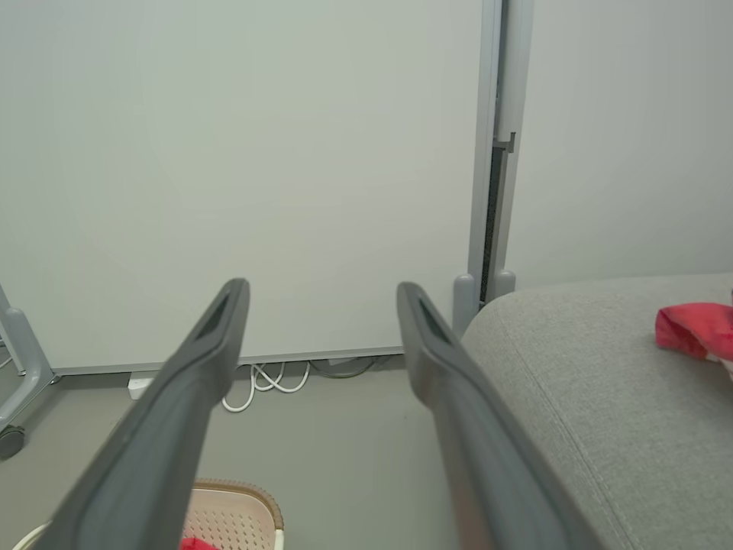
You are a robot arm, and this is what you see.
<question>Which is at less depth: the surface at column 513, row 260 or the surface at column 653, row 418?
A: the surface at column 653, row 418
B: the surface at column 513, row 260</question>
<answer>A</answer>
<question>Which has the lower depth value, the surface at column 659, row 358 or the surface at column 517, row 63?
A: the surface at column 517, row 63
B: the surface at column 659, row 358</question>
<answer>B</answer>
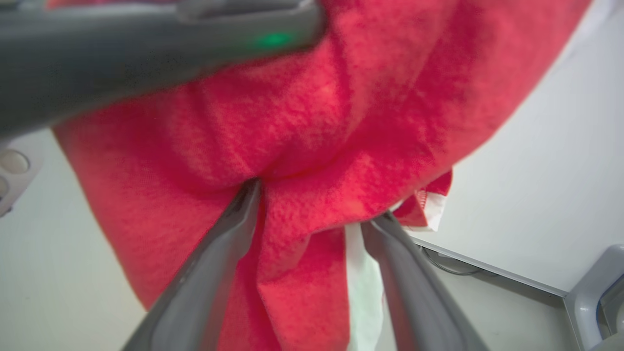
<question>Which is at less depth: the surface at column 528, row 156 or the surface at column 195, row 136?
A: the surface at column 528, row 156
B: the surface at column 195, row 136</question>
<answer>B</answer>
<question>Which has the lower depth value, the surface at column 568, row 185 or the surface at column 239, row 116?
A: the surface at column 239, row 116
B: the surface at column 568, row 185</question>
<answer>A</answer>
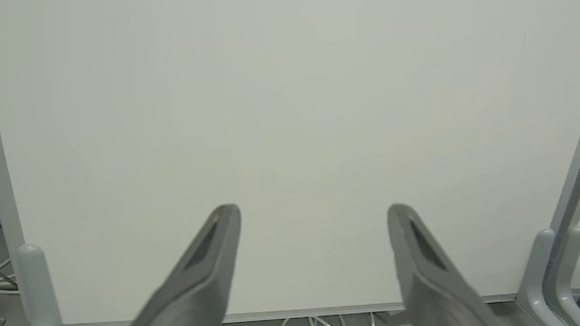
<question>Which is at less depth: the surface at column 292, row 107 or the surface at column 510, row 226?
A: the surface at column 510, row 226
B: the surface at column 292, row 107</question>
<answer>B</answer>
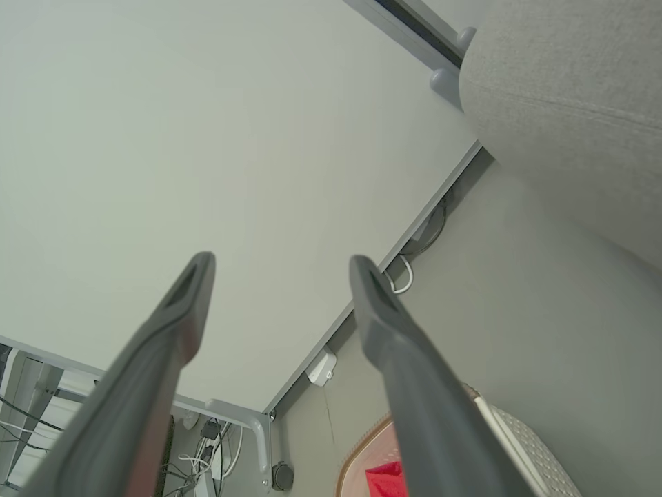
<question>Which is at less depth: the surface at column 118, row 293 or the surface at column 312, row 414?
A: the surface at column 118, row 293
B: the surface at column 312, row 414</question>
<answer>A</answer>
